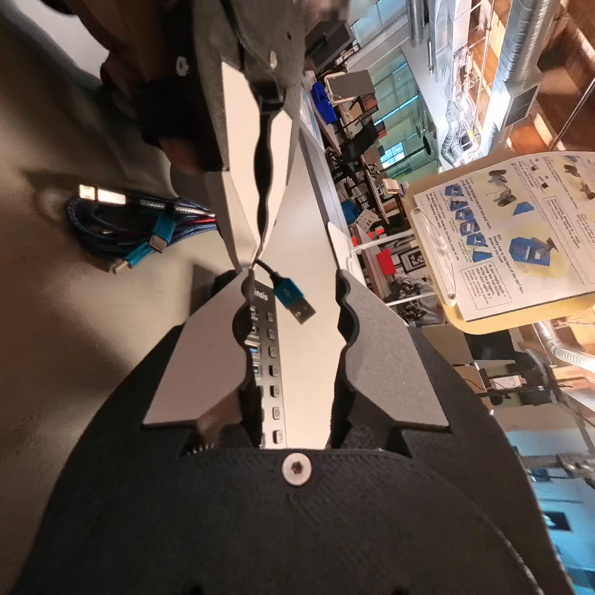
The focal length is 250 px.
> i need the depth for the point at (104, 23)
11.3 cm.
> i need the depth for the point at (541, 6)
230.8 cm.
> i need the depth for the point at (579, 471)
43.8 cm.
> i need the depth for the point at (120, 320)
12.6 cm.
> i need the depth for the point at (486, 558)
4.1 cm.
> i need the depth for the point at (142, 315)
13.6 cm.
